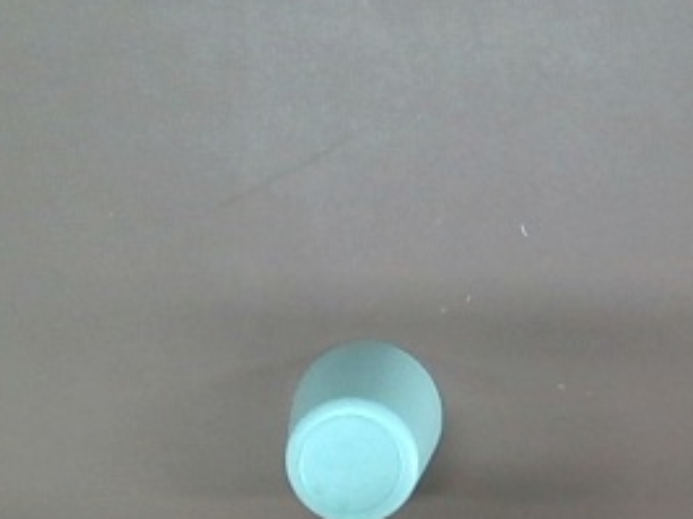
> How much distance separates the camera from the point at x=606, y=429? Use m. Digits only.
0.492
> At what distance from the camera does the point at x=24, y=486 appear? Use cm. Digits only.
52.5
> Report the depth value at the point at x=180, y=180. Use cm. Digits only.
50.2
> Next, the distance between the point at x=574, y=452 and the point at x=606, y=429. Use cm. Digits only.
2.0
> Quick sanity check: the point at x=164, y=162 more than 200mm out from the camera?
yep
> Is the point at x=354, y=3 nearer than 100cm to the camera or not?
yep
